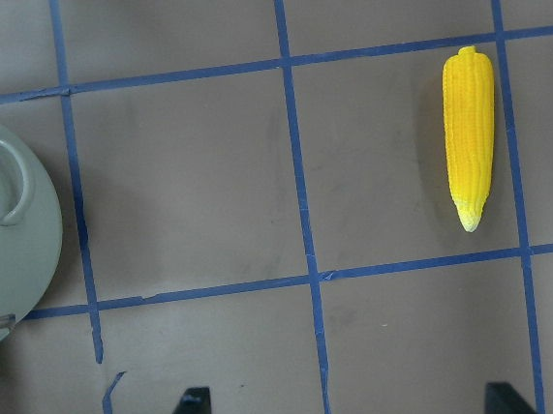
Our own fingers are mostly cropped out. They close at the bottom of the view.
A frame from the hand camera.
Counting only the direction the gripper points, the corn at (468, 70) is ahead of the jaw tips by thirty-one centimetres.
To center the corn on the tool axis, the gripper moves fourteen centimetres to the right and nineteen centimetres up.
